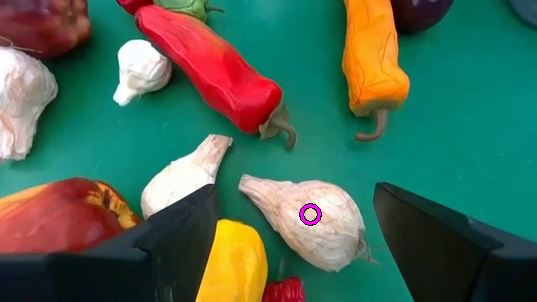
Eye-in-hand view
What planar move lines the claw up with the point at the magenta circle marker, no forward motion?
0.01 metres right; 0.02 metres down
